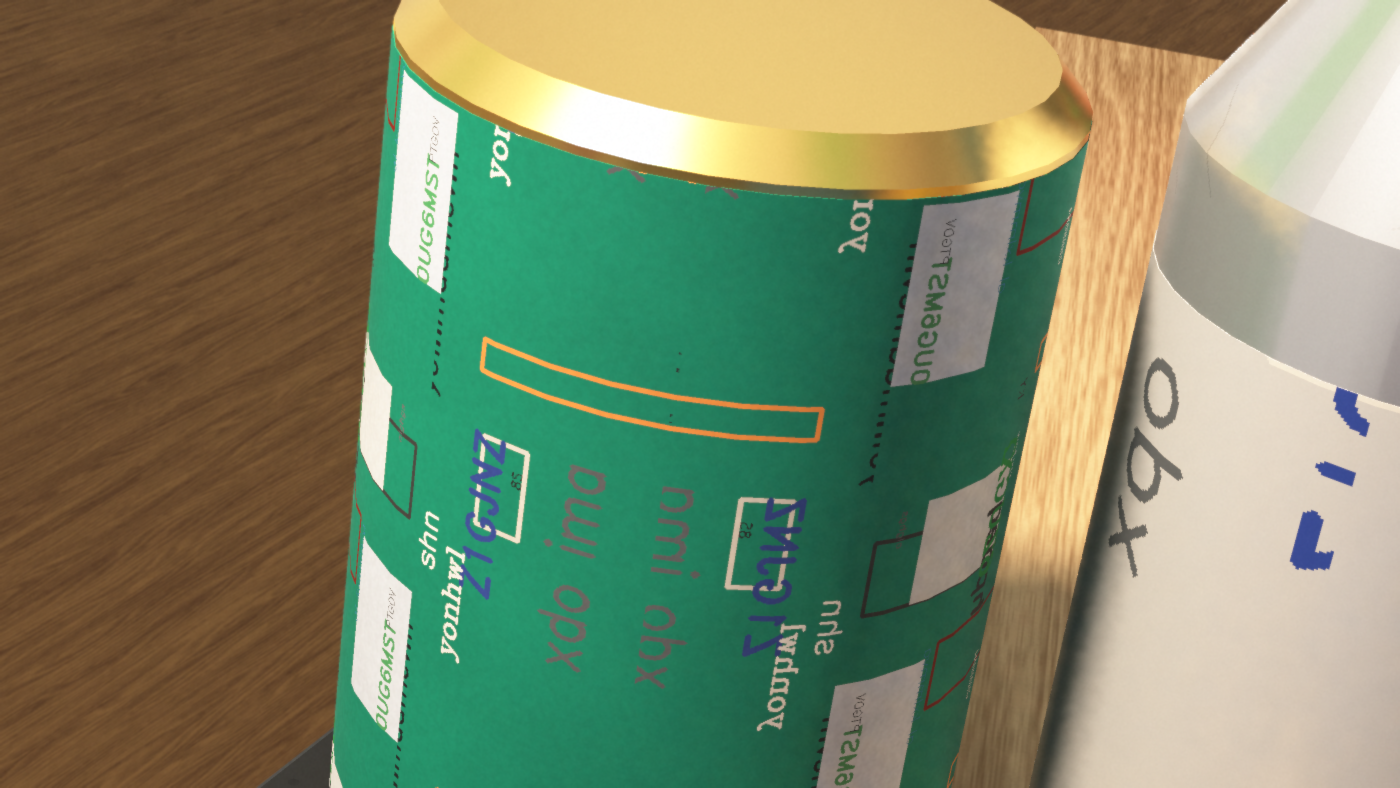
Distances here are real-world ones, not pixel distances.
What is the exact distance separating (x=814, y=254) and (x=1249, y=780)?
76 mm

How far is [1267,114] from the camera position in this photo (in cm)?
25.0

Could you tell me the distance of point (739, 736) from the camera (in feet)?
0.854

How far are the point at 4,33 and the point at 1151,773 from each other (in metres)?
2.801

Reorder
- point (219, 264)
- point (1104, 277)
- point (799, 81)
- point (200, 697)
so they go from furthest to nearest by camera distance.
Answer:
point (219, 264) → point (200, 697) → point (1104, 277) → point (799, 81)

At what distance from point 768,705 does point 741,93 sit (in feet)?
0.208

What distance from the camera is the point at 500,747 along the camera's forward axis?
265 millimetres

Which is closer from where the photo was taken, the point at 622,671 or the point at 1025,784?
the point at 622,671

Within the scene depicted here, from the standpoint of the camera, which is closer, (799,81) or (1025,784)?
(799,81)

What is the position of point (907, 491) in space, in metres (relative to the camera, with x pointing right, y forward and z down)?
(0.021, 0.254, 0.010)

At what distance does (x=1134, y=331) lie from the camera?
0.275 metres

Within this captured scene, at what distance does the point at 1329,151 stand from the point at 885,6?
5.5cm

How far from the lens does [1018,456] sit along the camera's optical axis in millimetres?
273

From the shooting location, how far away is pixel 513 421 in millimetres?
250

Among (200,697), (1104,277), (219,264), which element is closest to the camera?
(1104,277)

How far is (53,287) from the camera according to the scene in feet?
7.582

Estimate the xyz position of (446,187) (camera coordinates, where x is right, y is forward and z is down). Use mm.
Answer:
(-25, 248, -20)

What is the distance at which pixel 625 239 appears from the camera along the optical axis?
0.237 meters

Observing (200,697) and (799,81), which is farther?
(200,697)

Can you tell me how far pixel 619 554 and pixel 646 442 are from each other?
0.013m

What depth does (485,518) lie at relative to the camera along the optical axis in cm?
25.6

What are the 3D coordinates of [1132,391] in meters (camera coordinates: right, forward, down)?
(0.047, 0.272, 0.000)

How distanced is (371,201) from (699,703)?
237.4 cm
